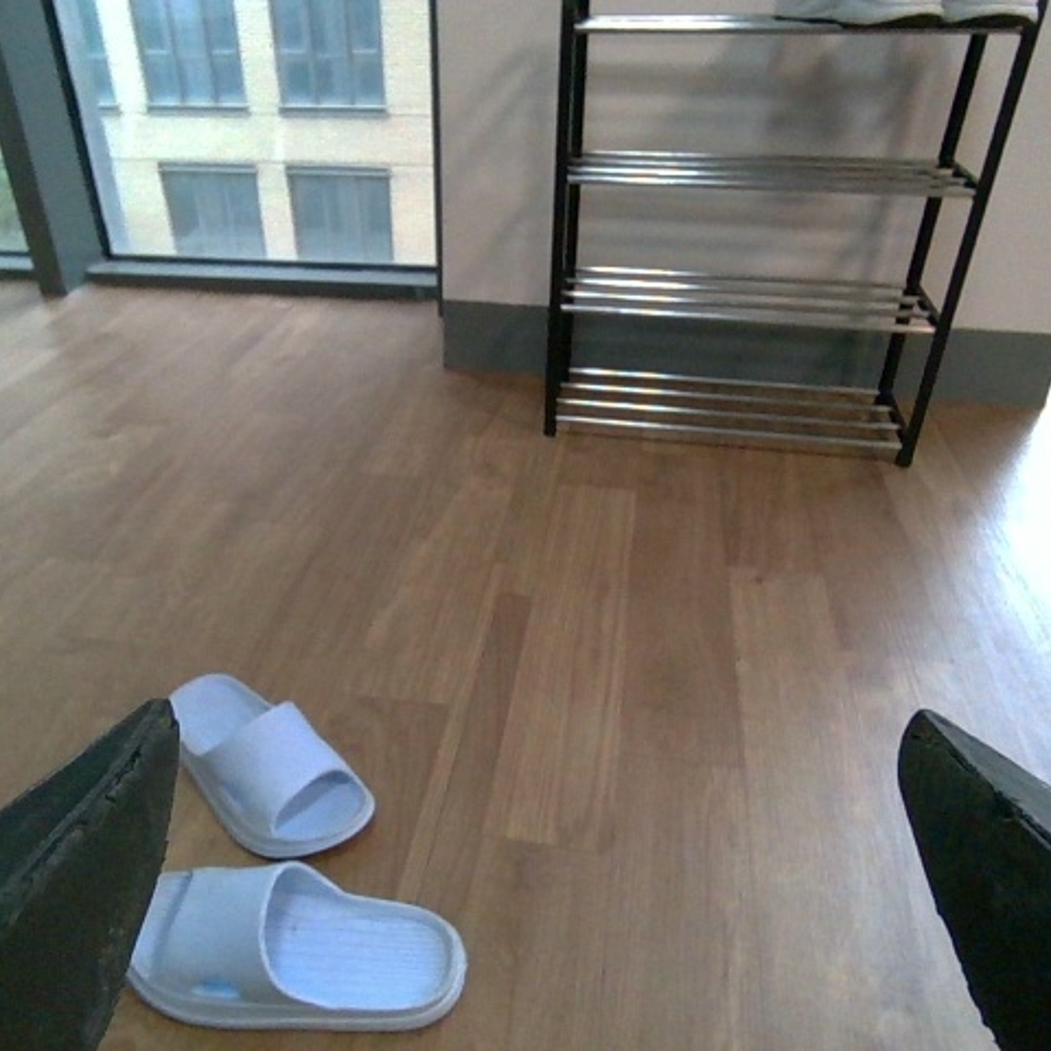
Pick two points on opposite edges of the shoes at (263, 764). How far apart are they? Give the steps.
True size ≈ 9.9 cm
Edge pixels: (213, 809), (310, 723)
Size in the image = √((310 - 213)² + (809 - 723)²) = 130 px
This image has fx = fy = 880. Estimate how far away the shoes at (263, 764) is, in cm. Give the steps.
Depth = focal length · true size / size in the image = 880 · 9.9 / 130 = 67.0 cm
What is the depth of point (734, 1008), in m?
0.570
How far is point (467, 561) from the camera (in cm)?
100.1
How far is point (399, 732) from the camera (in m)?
0.785
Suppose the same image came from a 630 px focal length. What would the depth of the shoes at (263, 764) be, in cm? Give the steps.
Depth = focal length · true size / size in the image = 630 · 9.9 / 130 = 48.0 cm
